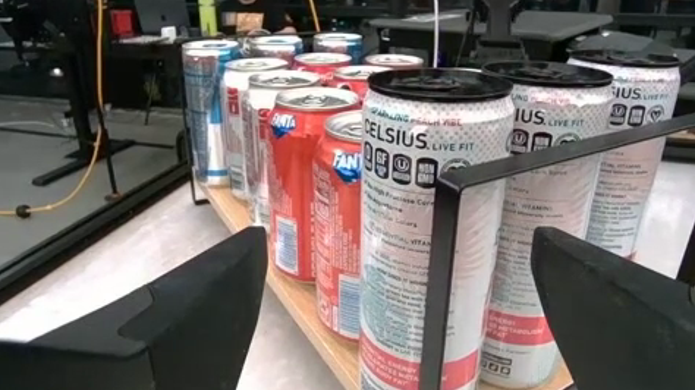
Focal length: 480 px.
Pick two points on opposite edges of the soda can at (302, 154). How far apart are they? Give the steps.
Real size: about 12.3 cm
Edges: (275, 264), (320, 88)
Size in the image = sqrt((320 - 275)^2 + (264 - 88)^2) = 182 px
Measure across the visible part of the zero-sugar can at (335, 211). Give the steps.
Real size: about 12.2 cm
Edges: (334, 331), (337, 114)
Size in the image = sqrt((337 - 334)^2 + (331 - 114)^2) = 217 px
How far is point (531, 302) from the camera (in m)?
0.215
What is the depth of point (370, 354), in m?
0.210
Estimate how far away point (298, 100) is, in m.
0.295
